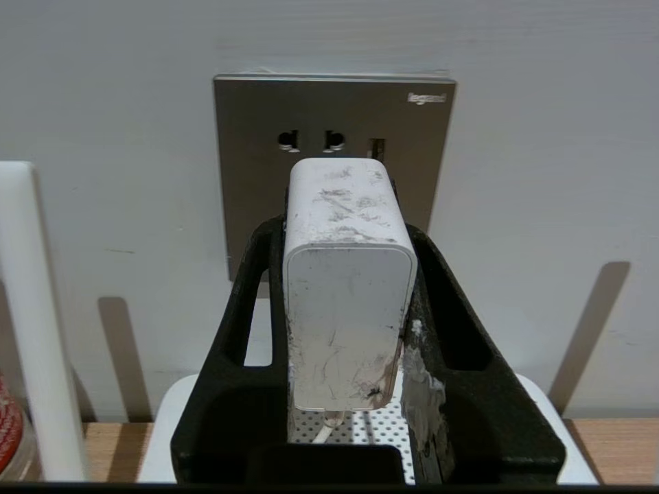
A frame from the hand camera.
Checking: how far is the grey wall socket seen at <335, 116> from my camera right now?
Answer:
Roughly 0.168 meters.
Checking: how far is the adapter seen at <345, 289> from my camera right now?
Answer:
Roughly 0.099 meters.
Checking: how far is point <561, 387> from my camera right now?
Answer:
Roughly 0.261 meters.
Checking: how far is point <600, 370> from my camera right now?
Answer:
Roughly 0.256 meters.
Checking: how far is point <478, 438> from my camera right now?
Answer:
Roughly 0.070 meters.
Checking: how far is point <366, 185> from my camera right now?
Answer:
Roughly 0.114 meters.
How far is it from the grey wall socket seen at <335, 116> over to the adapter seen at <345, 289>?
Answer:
Roughly 0.090 meters.
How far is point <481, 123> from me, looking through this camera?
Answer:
Roughly 0.182 meters.
